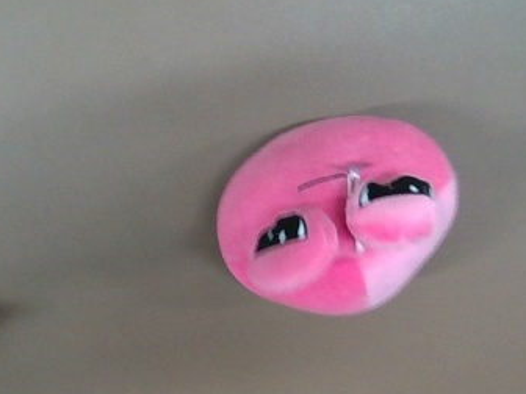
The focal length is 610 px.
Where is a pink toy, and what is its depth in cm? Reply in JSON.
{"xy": [334, 214], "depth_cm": 39.2}
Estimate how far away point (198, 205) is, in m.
0.566
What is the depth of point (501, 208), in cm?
53.9
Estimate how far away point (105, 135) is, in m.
0.549
